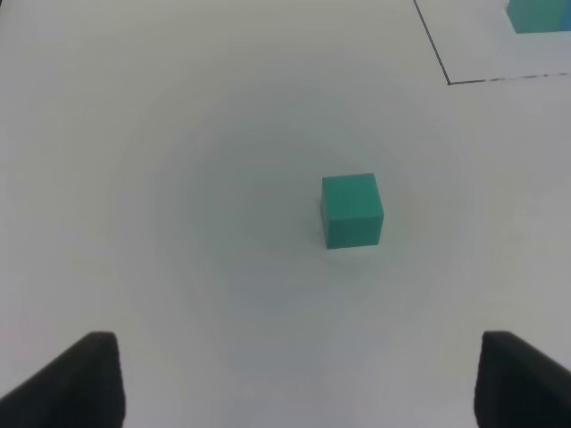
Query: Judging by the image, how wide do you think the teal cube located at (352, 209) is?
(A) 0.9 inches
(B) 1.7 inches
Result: B
